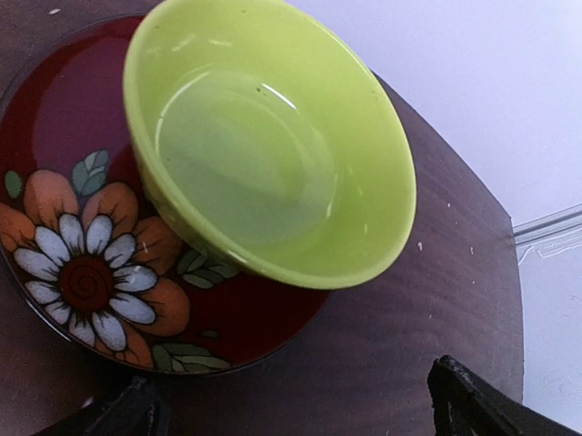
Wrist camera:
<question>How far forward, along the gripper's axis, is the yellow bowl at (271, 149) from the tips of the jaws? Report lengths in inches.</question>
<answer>The yellow bowl at (271, 149): 3.1 inches.</answer>
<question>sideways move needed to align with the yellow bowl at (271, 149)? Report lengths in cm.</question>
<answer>Estimate: 1.3 centimetres to the left.</answer>
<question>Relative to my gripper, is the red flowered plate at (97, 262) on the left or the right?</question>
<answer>Looks like left.</answer>
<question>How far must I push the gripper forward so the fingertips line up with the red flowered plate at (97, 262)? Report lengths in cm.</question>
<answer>About 0.7 centimetres, forward only.</answer>
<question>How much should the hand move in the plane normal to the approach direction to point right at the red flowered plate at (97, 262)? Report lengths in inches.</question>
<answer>Move 2.5 inches to the left and 1.6 inches up.</answer>
